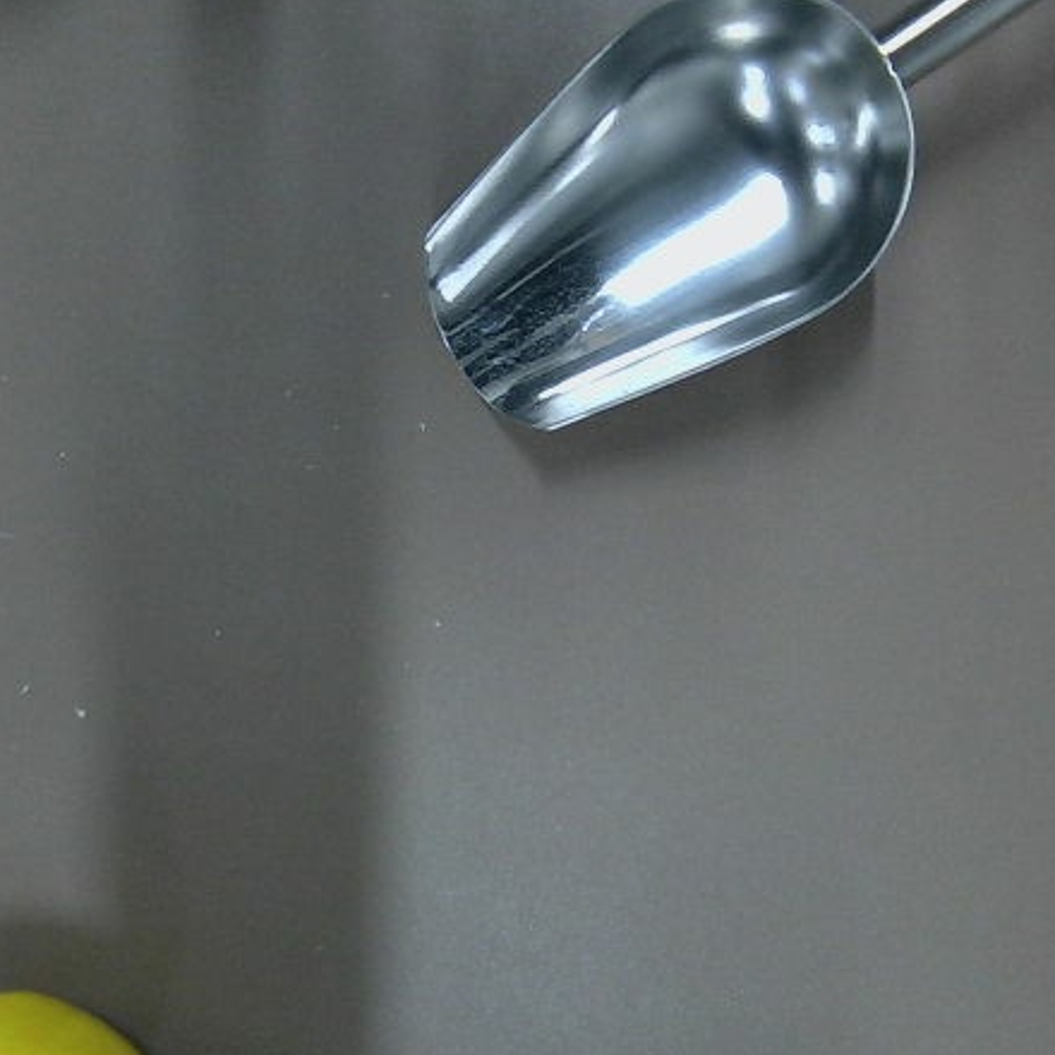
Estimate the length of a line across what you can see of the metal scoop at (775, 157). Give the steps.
Actual size ≈ 9.6 cm
Edges: (641, 23), (877, 258)
Size in the image = √((877 − 641)² + (258 − 23)²) = 333 px
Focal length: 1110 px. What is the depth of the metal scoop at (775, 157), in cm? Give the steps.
Depth = focal length × actual size / size in the image = 1110 × 9.6 / 333 = 32.0 cm
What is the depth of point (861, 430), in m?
0.358
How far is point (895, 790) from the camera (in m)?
0.363
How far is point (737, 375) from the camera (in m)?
0.357
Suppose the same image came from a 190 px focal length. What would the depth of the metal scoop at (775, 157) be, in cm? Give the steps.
Depth = focal length × actual size / size in the image = 190 × 9.6 / 333 = 5.5 cm
